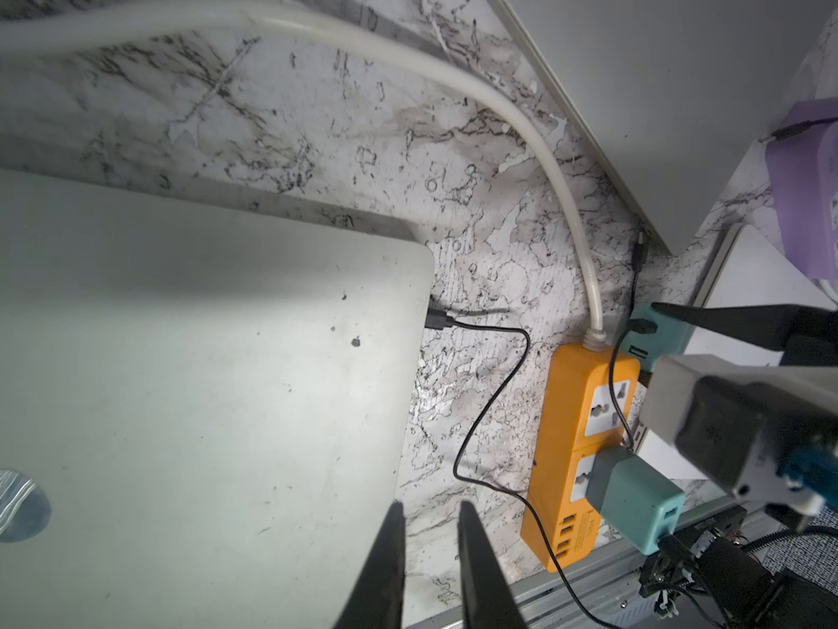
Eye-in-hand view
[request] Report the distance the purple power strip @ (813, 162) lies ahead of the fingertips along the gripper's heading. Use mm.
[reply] 212
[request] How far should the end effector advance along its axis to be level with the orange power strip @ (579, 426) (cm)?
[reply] 10
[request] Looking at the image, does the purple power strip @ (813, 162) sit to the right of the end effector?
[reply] yes
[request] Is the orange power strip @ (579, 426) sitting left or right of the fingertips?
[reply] right
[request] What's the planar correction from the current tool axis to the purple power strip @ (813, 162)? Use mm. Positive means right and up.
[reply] [282, 69]
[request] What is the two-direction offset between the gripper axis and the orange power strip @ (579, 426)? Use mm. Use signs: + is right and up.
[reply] [95, -63]
